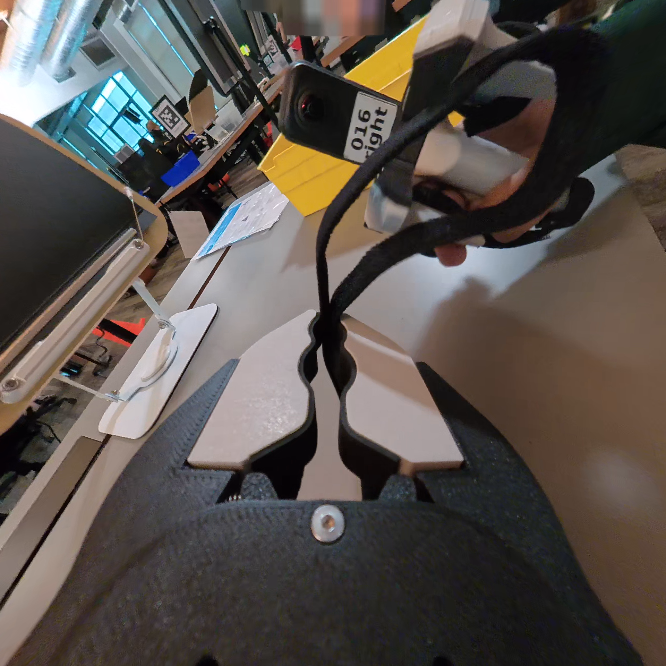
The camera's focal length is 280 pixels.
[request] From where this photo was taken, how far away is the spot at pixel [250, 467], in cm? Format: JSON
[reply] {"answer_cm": 6.3}
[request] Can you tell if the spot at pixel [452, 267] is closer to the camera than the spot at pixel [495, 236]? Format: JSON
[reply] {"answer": false}
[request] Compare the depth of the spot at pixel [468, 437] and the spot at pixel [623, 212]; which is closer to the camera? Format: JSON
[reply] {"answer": "spot at pixel [468, 437]"}
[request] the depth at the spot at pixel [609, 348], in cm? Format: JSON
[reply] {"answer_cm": 15.6}
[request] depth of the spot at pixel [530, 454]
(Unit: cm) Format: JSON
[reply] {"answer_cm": 14.8}
